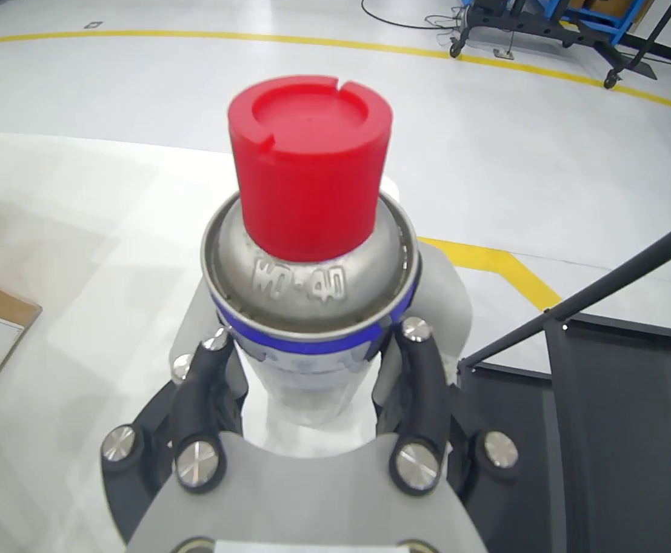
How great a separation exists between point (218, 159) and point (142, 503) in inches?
13.11

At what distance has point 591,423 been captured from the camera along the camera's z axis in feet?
1.34

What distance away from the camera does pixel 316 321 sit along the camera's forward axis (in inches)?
2.95

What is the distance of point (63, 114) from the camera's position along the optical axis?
1295 mm

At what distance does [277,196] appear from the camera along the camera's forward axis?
0.06 metres

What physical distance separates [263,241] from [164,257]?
0.23m

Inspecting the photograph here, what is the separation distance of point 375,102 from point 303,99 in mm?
16

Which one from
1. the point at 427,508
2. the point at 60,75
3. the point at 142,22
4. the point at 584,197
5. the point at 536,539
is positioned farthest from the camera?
the point at 142,22

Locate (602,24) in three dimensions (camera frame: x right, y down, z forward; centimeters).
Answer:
(191.9, -178.8, 182.3)

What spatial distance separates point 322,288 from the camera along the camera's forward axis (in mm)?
73

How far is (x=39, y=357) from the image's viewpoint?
21.2 cm

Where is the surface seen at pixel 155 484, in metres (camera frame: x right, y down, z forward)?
(-0.043, 0.050, 0.065)

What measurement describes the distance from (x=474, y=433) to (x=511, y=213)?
125.6cm

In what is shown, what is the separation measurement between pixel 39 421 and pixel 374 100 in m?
0.31

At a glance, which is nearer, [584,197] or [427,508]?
[427,508]

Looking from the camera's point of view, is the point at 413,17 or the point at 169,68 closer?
the point at 169,68

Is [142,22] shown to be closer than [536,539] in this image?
No

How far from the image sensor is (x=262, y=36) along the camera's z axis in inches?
68.72

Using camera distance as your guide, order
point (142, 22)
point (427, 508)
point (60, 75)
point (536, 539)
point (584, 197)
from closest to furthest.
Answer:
point (427, 508)
point (536, 539)
point (584, 197)
point (60, 75)
point (142, 22)

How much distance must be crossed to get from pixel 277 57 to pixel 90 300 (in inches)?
75.74

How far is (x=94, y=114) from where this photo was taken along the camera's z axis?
1.30 m

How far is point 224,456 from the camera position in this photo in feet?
0.19

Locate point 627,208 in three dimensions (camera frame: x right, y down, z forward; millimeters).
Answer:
(1230, -285, 1168)
